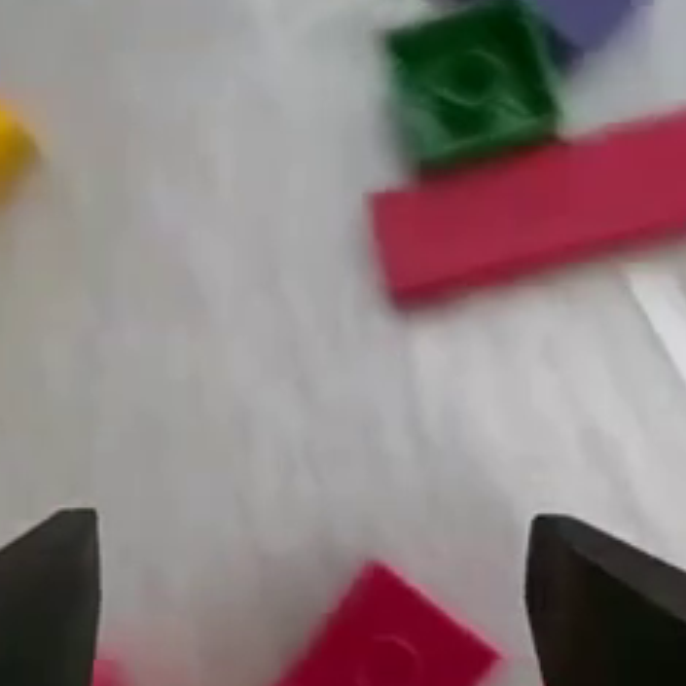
Is the small green block seen at 471,65 too wide to fit between the fingers when they open to 1 centimeter? Format: JSON
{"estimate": true}
Relative position in the image: is the red long block seen at 631,185 right or left of the small green block seen at 471,65? Format: JSON
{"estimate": "right"}
Is the small green block seen at 471,65 located up or down from the red long block seen at 631,185, as seen in the picture? Format: JSON
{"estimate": "up"}
